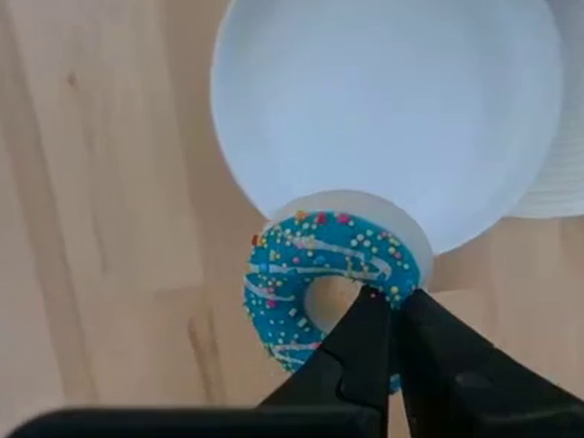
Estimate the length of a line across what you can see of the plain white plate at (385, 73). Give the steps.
True span ≈ 20.0 cm
Opposite edges: (213, 112), (559, 112)
Span in the image = 559 − 213 = 346 px
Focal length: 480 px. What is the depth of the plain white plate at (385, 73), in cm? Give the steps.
Depth = focal length × true span / span in the image = 480 × 20.0 / 346 = 27.7 cm
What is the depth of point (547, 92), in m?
0.270
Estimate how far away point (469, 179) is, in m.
0.288
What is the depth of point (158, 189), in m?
0.312
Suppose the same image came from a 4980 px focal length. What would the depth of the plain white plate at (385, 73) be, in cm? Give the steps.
Depth = focal length × true span / span in the image = 4980 × 20.0 / 346 = 287.9 cm
